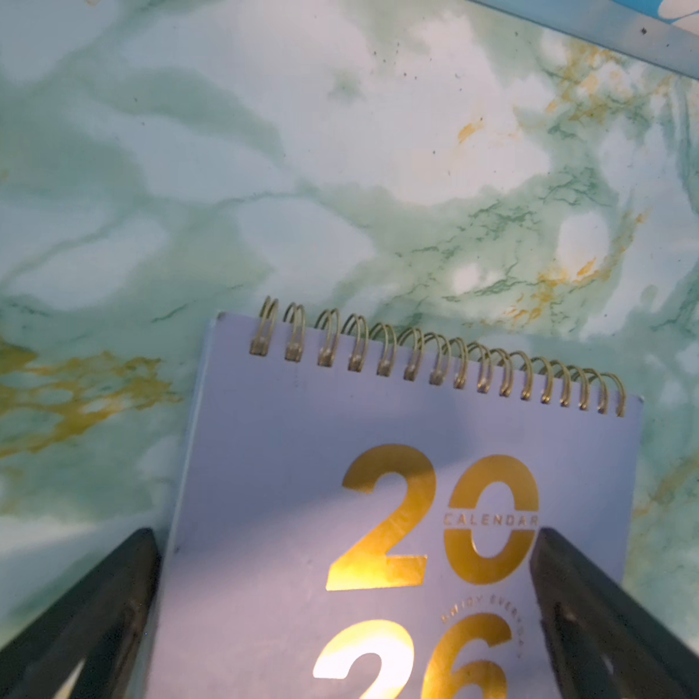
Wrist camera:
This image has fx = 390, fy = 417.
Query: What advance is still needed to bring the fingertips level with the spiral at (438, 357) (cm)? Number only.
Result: 3.8
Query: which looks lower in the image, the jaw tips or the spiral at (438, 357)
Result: the jaw tips
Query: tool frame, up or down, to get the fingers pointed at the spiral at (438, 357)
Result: up
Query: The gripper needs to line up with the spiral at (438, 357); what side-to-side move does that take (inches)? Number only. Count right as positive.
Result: +1.2
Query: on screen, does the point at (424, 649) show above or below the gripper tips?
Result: below
